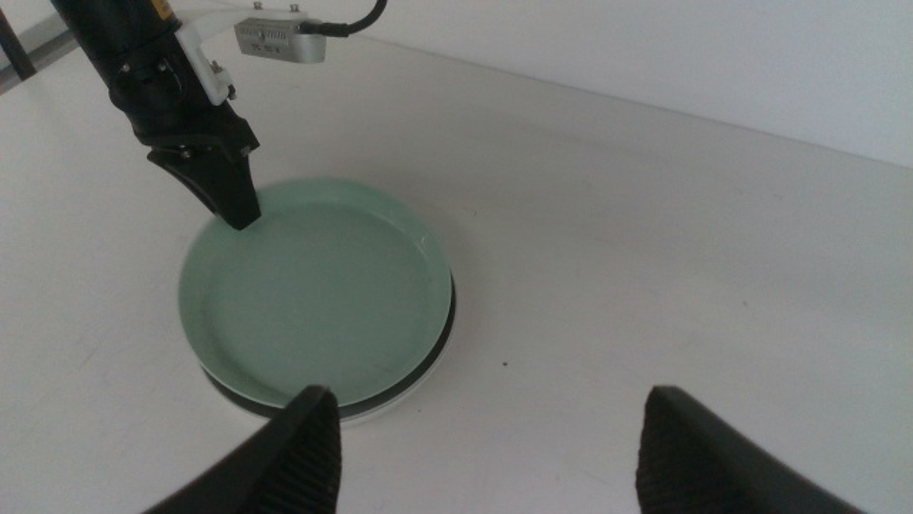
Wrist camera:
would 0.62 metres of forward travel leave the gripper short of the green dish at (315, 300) no
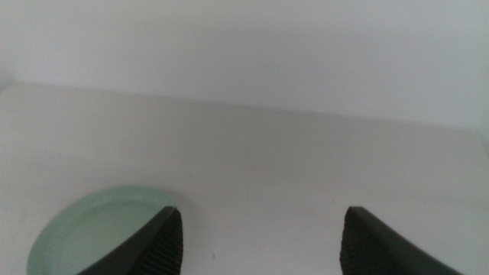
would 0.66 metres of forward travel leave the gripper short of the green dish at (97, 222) no
